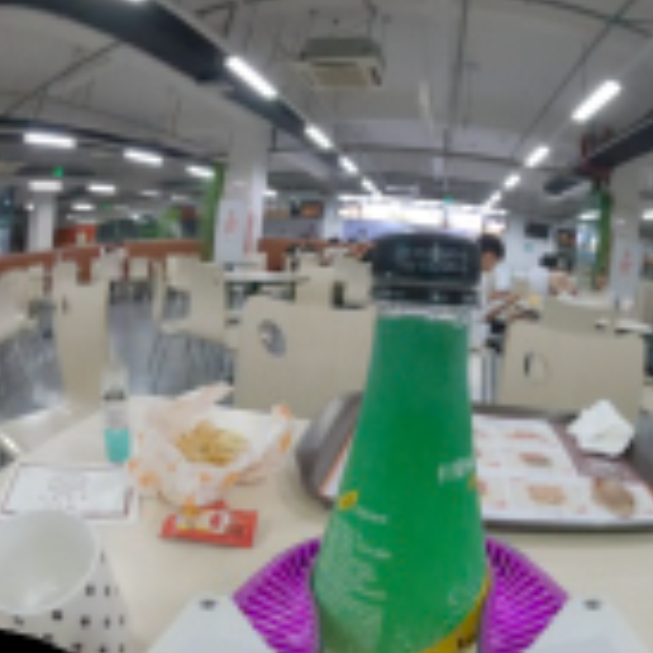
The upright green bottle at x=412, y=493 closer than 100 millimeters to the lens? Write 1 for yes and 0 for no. 1
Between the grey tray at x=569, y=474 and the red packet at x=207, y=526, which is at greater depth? The grey tray.
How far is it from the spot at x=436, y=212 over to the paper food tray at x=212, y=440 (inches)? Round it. 287 inches.
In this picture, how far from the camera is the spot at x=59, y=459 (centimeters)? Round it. 39 centimeters.
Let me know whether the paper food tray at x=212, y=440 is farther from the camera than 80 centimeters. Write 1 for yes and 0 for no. 0
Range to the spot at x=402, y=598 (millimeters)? 78 millimeters.
